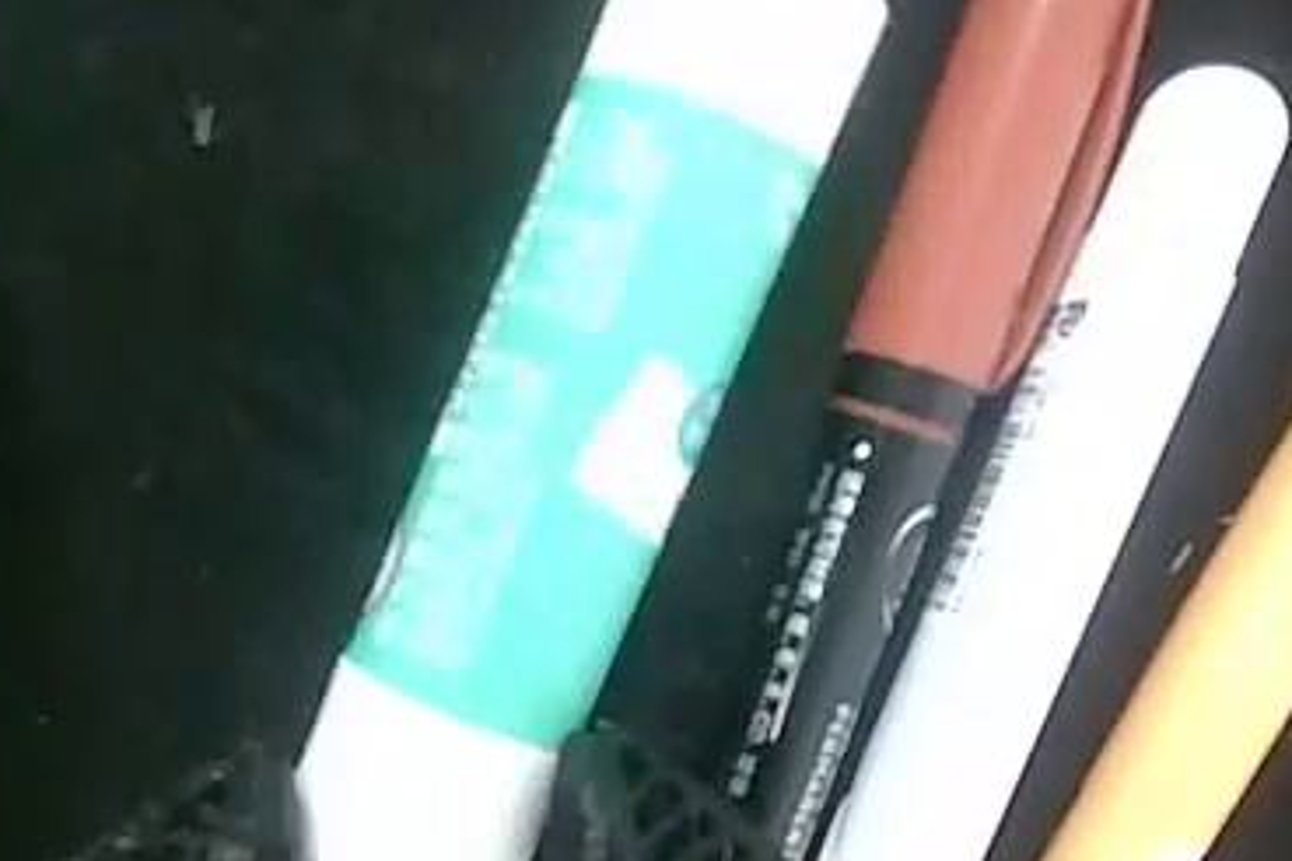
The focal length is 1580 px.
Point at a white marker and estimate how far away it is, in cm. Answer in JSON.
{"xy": [1083, 428], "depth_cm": 12.1}
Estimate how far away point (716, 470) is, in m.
0.131
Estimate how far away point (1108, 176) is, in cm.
12.2
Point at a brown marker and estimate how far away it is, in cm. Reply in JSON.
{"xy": [1031, 103], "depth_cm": 11.4}
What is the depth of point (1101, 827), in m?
0.132
